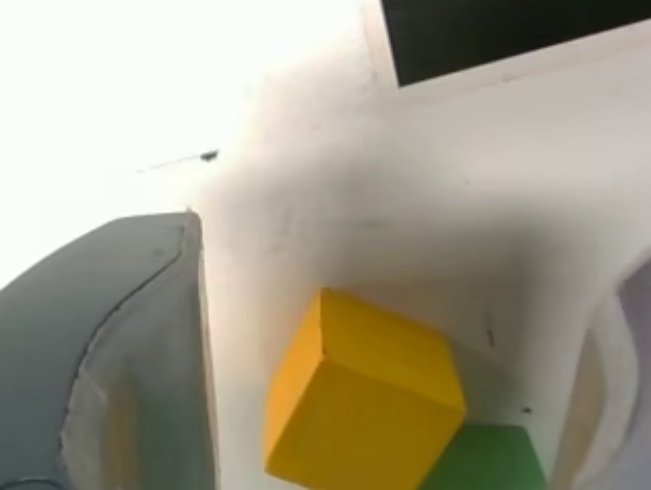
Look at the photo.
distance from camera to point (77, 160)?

I'd say 220 mm.

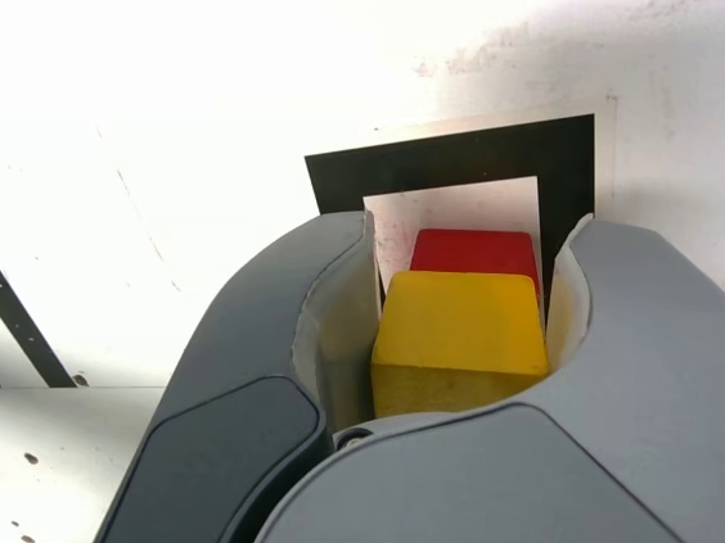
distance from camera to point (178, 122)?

I'd say 185 mm.

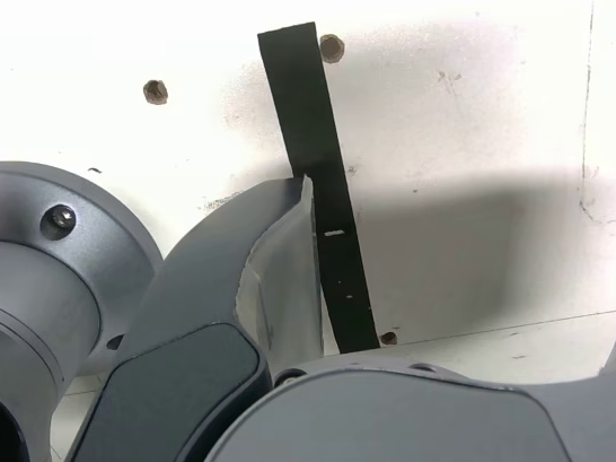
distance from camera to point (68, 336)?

I'd say 160 mm.

